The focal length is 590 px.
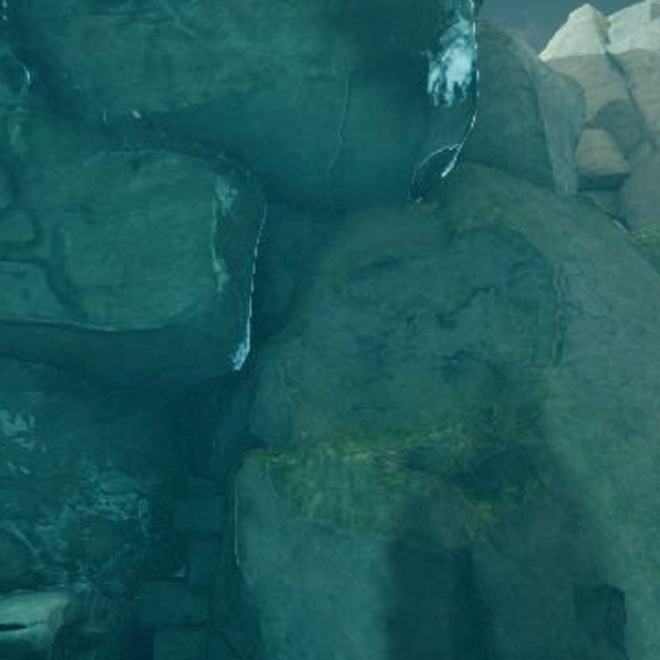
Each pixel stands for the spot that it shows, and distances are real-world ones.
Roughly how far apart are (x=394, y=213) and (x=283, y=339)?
1.99 meters

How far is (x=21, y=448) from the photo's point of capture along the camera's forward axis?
5.70 m

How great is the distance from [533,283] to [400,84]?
2257 millimetres

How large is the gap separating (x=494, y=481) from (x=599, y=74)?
28938 millimetres

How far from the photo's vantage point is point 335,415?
532 centimetres

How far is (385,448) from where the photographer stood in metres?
5.01

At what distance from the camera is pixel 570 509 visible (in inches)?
169

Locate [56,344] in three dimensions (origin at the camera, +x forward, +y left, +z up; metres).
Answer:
(5.40, 2.54, -0.12)

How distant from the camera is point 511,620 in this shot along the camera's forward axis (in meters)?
3.88

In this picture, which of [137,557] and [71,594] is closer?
[137,557]

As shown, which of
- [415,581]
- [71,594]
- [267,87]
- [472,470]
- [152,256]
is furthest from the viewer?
[71,594]

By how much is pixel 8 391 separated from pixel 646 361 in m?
5.78

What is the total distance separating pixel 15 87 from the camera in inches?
200

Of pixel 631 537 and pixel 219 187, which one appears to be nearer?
pixel 631 537

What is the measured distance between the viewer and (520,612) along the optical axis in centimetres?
390

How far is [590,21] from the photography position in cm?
2883

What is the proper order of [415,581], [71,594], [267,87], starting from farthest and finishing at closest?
1. [71,594]
2. [267,87]
3. [415,581]

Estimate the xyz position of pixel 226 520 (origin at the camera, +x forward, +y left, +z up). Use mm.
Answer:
(5932, 1005, -1747)

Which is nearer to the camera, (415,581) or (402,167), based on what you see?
(415,581)

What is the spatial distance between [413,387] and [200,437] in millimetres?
2776

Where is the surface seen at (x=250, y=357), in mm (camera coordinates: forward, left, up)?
(6800, 919, -274)

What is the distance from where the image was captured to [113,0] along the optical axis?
4853 mm

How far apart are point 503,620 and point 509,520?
58cm
